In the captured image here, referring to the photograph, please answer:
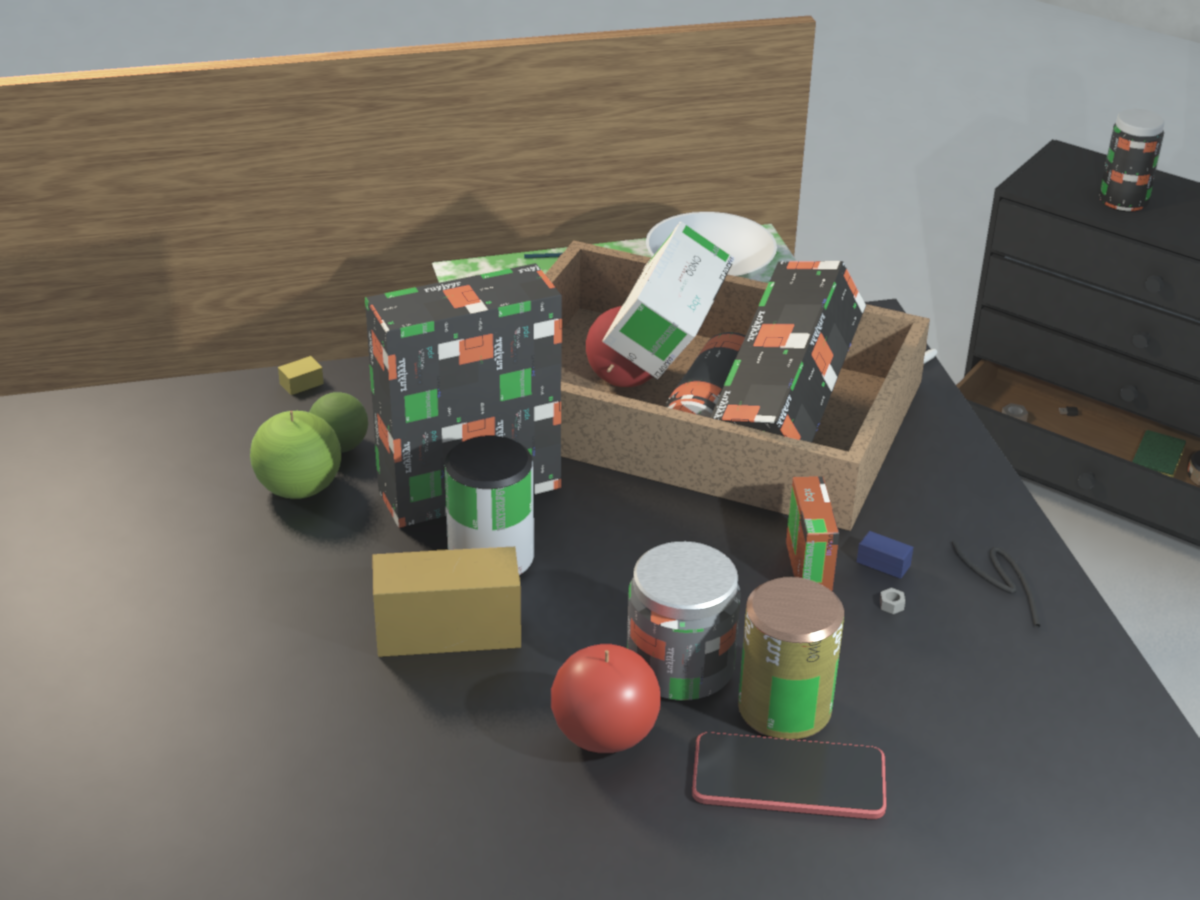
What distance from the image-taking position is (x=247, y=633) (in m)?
1.49

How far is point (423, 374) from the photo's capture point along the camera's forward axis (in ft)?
4.98

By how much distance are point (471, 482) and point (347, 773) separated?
10.36 inches

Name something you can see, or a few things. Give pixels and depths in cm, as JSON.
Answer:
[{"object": "nut", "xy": [892, 601], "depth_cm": 151.9}, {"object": "phone", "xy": [789, 775], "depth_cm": 135.8}]

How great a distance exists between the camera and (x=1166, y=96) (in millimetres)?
4494

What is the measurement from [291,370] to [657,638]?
0.56 m

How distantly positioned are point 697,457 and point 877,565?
0.19 m

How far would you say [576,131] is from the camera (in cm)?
212.7

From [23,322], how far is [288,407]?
527 millimetres

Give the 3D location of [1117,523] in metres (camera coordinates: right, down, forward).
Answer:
(0.894, 0.127, 3.097)

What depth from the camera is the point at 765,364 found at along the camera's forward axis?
1.63 metres

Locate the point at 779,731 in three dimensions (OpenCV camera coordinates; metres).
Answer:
(0.139, 0.218, 1.390)

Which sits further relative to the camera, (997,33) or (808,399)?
(997,33)

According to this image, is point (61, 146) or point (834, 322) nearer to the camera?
point (834, 322)

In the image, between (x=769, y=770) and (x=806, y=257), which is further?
(x=806, y=257)

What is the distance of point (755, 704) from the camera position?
4.554 ft

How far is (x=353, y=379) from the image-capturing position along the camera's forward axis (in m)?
1.79

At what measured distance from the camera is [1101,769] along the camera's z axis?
54.34 inches
